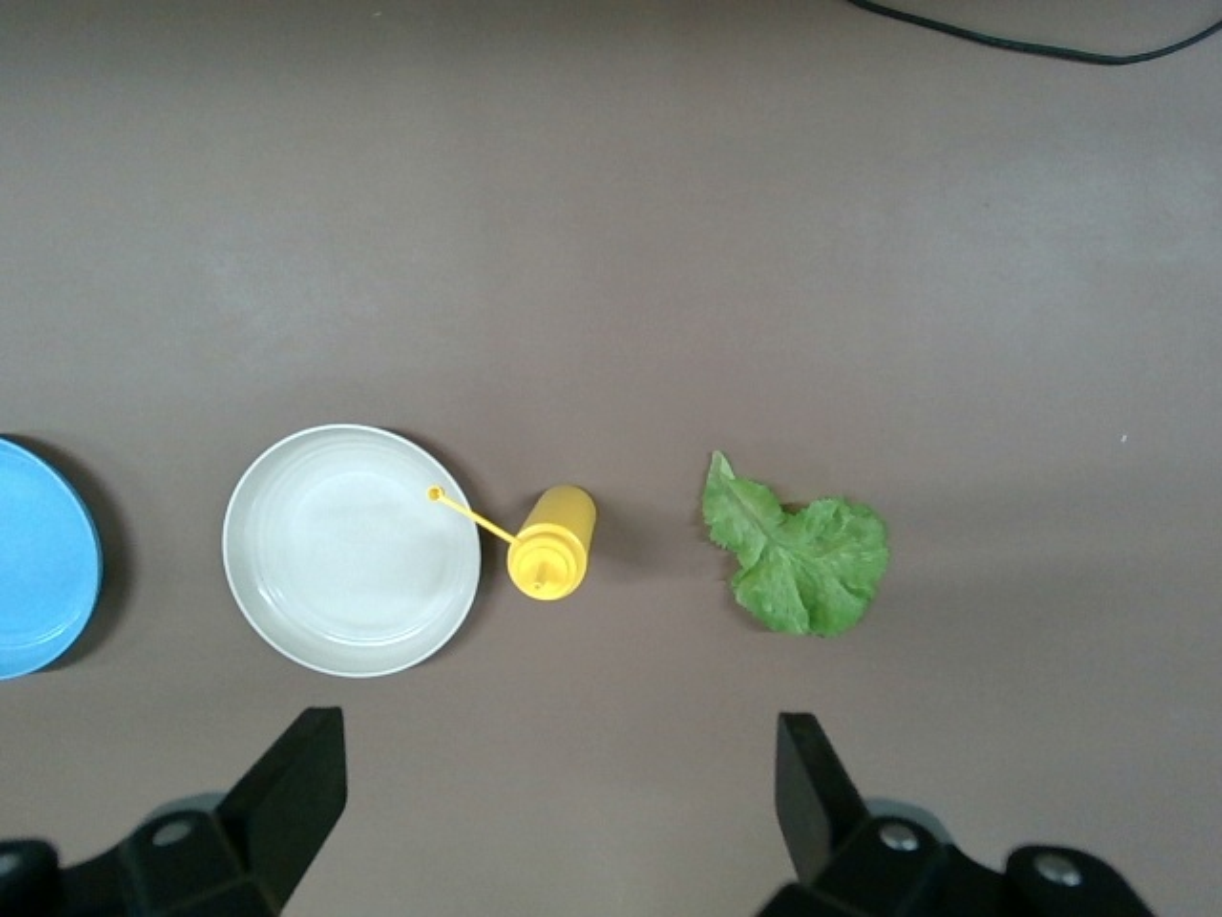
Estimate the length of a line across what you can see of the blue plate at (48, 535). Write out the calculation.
Real span ≈ 15.5 cm
Opposite edges: (50, 467), (50, 661)
Span in the image = 661 - 467 = 194 px
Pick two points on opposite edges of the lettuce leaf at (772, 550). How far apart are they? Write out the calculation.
Real span ≈ 13.9 cm
Opposite edges: (709, 527), (875, 588)
Span in the image = √((875 - 709)² + (588 - 527)²) = 177 px
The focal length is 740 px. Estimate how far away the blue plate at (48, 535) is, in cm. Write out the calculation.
Depth = focal length · real span / span in the image = 740 · 15.5 / 194 = 59.1 cm
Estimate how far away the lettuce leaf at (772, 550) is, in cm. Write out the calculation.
Depth = focal length · real span / span in the image = 740 · 13.9 / 177 = 58.1 cm
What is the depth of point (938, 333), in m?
0.555
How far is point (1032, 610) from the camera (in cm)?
58.2
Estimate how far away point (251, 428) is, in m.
0.574
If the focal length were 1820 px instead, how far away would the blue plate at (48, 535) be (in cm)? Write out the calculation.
Depth = focal length · real span / span in the image = 1820 · 15.5 / 194 = 145.4 cm
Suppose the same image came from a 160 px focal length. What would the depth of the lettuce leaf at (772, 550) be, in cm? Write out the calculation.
Depth = focal length · real span / span in the image = 160 · 13.9 / 177 = 12.6 cm
